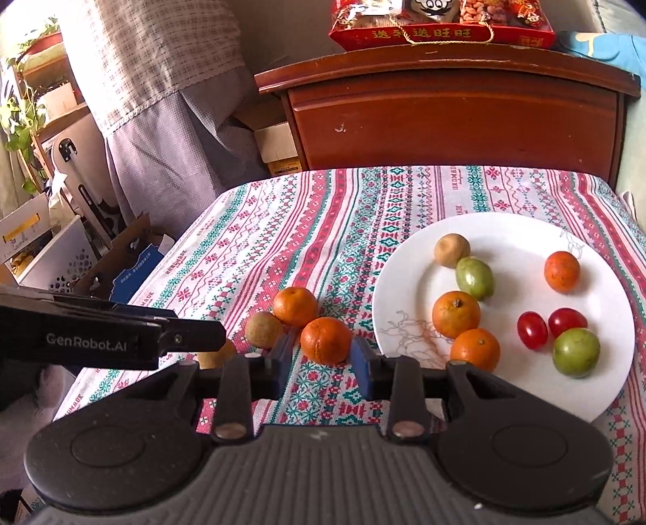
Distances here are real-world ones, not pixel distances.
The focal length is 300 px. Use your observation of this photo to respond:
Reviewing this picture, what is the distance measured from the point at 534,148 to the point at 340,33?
383mm

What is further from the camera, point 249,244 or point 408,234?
point 249,244

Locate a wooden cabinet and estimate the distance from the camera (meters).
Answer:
[456,120], 0.290 meters

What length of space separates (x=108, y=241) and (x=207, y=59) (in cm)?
54.6

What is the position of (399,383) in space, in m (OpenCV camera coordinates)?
(0.022, 0.031, 0.078)

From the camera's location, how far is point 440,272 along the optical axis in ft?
0.724

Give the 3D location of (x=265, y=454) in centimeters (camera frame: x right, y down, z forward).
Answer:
(-1.0, 3.5, 4.9)

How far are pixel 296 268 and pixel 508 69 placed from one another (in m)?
0.307

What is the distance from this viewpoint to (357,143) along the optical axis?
1.173 ft

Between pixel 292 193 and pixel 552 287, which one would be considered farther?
pixel 292 193

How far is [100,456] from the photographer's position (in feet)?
0.127

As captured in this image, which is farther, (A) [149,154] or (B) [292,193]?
(A) [149,154]

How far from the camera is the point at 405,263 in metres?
0.230

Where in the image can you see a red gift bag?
(439, 20)

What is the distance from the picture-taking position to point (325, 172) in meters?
0.367

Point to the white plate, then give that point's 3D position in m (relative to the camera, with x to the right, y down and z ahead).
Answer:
[531,371], at (0.129, 0.060, 0.141)

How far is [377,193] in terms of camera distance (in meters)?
0.337

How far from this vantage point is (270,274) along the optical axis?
0.901 feet

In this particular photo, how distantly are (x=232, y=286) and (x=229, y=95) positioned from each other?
447 millimetres

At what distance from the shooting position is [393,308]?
0.199 metres
